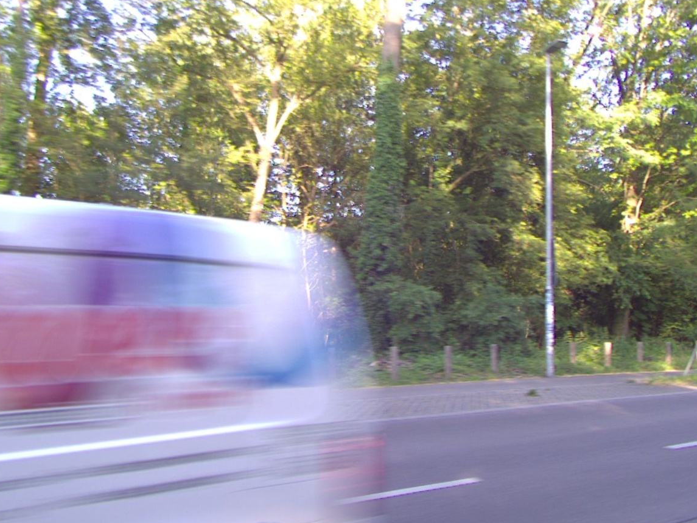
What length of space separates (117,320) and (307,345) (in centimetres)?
65

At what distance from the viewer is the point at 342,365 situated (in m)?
2.17

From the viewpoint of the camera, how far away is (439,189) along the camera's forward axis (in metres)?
23.3

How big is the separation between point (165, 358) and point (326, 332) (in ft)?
1.99

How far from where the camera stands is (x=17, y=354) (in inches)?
62.3

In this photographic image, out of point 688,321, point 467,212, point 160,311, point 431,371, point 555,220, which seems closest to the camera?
point 160,311

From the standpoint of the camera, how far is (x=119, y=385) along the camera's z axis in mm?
1692

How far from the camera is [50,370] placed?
1.61 m

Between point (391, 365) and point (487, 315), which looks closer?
point (391, 365)

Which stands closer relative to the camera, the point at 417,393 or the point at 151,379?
the point at 151,379

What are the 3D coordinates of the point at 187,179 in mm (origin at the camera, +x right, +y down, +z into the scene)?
(-3972, -1930, 14656)

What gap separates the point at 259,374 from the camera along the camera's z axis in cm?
196

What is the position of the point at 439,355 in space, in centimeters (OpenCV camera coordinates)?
(36, 37, 243)

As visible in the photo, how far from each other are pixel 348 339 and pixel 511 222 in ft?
65.3

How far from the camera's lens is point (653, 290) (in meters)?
28.6

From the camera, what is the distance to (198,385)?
1.84 meters

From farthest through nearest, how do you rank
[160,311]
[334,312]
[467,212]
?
[467,212], [334,312], [160,311]

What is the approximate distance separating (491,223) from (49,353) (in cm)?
2240

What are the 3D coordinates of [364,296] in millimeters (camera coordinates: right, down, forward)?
(57, 132, 2313)

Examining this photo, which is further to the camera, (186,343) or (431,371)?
(431,371)

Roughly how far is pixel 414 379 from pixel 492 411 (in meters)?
0.43

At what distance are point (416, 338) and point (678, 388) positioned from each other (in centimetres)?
1309

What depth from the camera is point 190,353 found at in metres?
1.83
